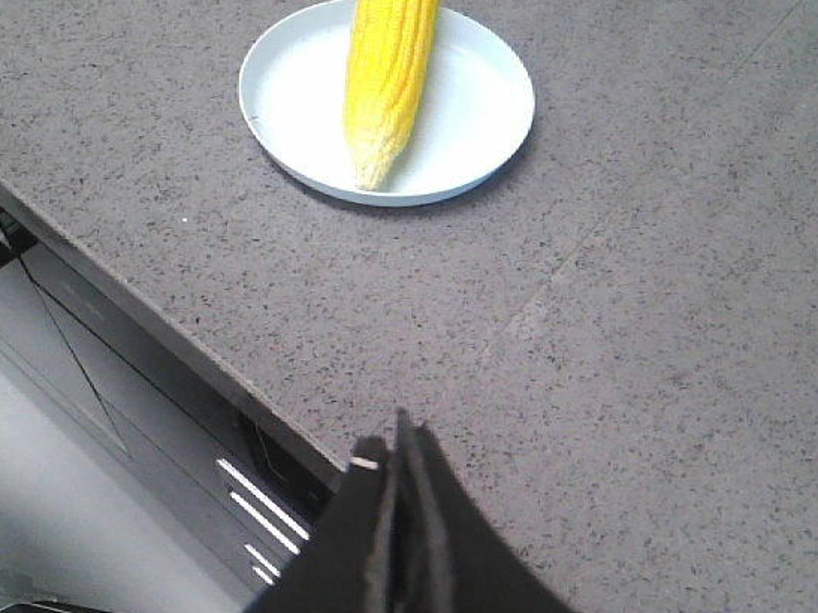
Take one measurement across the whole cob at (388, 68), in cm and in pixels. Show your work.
Physical size ≈ 4.9 cm
Edges: (345, 61), (426, 75)
Size in pixels = √((426 − 345)² + (75 − 61)²) = 82 px
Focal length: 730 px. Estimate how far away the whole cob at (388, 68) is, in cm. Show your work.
Distance from the camera = focal length × physical size ÷ size in pixels = 730 × 4.9 ÷ 82 = 43.6 cm
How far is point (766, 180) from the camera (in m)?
0.466
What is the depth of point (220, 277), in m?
0.393
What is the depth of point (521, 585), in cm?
7.3
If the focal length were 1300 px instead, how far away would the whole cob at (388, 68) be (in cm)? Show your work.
Distance from the camera = focal length × physical size ÷ size in pixels = 1300 × 4.9 ÷ 82 = 77.7 cm
